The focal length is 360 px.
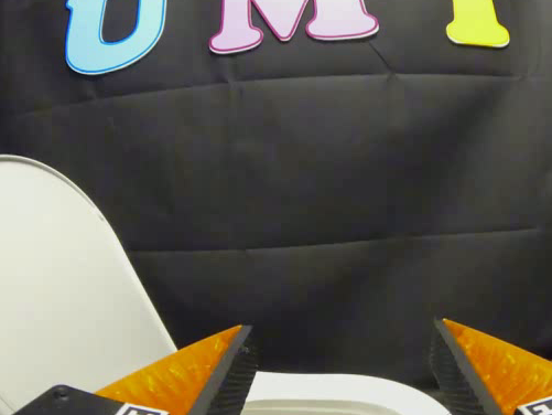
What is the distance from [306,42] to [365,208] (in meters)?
0.414

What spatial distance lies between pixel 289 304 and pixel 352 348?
0.194 meters

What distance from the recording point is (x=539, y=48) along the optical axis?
23.61 inches

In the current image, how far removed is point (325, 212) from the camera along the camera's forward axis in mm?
722

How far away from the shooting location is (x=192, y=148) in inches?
28.80

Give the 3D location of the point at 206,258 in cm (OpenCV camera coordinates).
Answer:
(-15.0, 12.5, 75.5)

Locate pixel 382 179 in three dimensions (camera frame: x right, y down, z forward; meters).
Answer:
(0.214, -0.064, 0.701)

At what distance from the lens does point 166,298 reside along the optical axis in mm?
774

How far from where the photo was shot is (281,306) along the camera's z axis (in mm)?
758

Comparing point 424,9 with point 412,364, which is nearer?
point 424,9

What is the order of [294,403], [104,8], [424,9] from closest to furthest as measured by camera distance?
1. [294,403]
2. [424,9]
3. [104,8]

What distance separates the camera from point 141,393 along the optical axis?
0.326 feet

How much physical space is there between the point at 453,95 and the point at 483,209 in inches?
11.42

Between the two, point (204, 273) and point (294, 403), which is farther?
point (204, 273)

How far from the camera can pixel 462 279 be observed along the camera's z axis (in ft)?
2.339

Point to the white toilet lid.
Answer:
(31, 282)

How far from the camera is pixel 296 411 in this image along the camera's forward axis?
0.462 m

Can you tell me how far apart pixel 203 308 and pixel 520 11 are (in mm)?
1094
